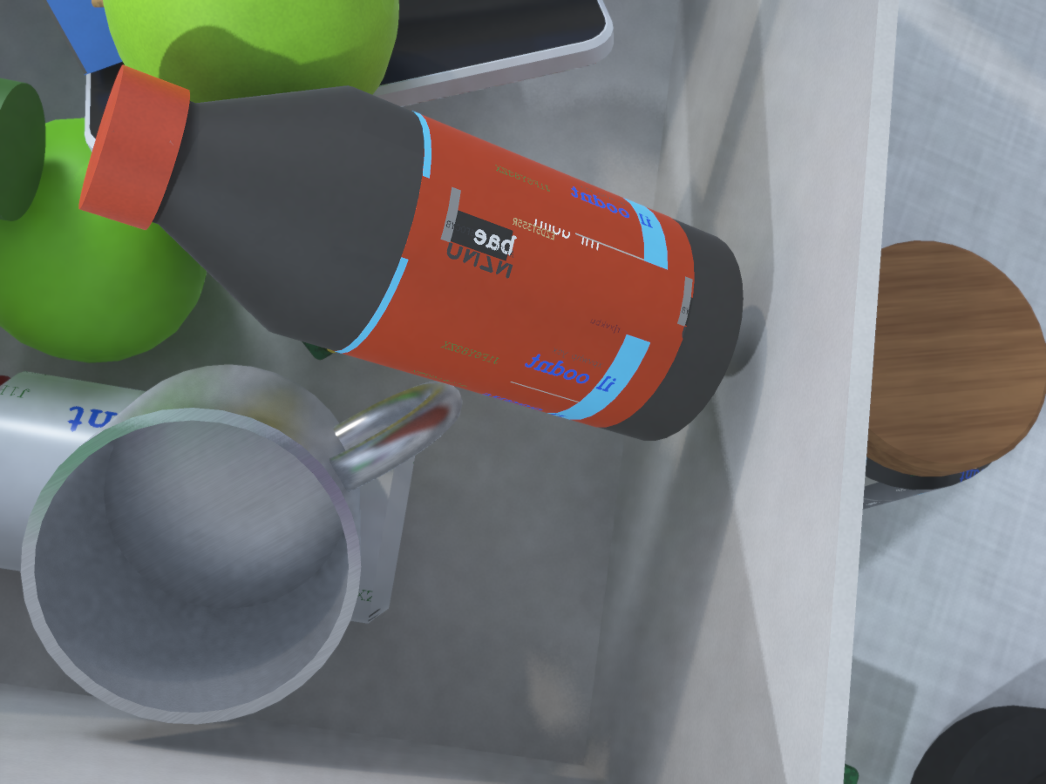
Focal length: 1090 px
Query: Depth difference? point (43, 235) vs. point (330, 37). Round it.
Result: 10 cm.
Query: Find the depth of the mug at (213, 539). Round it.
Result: 33 cm.
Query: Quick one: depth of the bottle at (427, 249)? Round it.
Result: 22 cm.
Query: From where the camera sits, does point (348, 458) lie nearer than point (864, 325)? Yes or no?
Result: No.
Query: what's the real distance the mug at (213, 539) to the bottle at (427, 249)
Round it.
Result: 15 cm.
